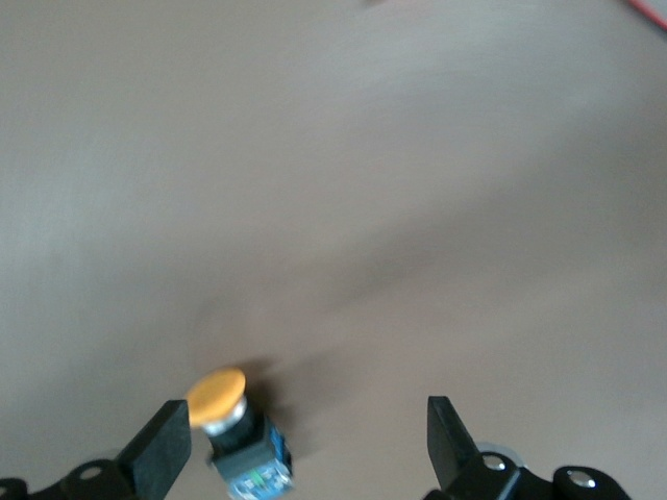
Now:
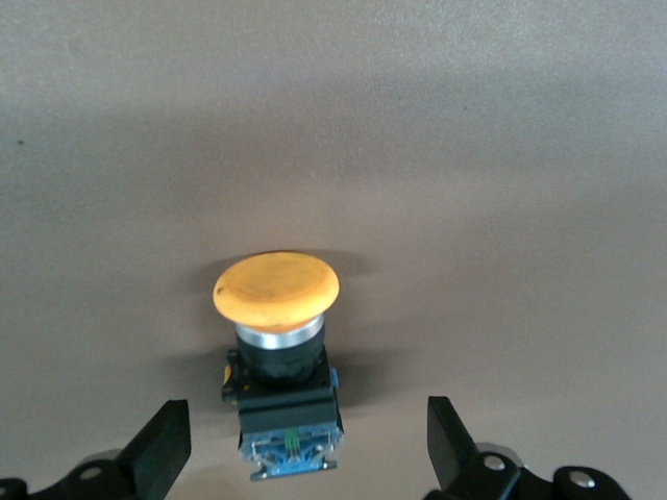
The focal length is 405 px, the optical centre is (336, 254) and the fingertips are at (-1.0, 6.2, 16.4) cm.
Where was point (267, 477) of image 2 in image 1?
out of view
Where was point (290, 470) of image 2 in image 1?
[265, 496]
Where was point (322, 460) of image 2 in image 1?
[283, 486]
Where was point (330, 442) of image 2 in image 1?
[282, 475]
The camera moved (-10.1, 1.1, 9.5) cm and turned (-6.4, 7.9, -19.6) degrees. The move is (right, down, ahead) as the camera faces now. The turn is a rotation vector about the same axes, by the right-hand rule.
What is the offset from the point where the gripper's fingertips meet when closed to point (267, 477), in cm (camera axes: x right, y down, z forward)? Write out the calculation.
In image 1: out of view, so can't triangulate
Depth ≈ 15.1 cm
Right of the camera = (x - centre x) * depth / focal length = (267 - 336) * 15.1 / 405 = -2.6 cm
Down from the camera = (y - centre y) * depth / focal length = (477 - 254) * 15.1 / 405 = 8.3 cm
From the fingertips = (right, down, depth) - fingertips = (-2.6, 8.3, 15.1) - (-1.0, 6.2, 16.4) = (-1.6, 2.1, -1.3) cm
Between the fingers? no
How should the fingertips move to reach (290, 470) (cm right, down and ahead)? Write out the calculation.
In image 1: (265, 496)
Lens distortion: small
Corrected for the turn = (265, 496) rotated by (6.4, -7.9, 19.6) degrees = (142, 403)
Shift in x = 142 - 290 = -148 px
Pixels from centre = 142 - 336 = -194 px
Depth = (focal length * move right - pixels from centre * move ahead) / shift = (405 * (-10.1) - (-194) * 9.5) / (-148) = (-4090.5 - (-1843)) / (-148) = -2247.5 / (-148) = 15.2 cm
Right of the camera = (x - centre x) * depth / focal length = (290 - 336) * 15.2 / 405 = -1.7 cm
Down from the camera = (y - centre y) * depth / focal length = (470 - 254) * 15.2 / 405 = 8.1 cm
From the fingertips = (right, down, depth) - fingertips = (-1.7, 8.1, 15.2) - (-1.0, 6.2, 16.4) = (-0.7, 1.9, -1.2) cm
Between the fingers? no
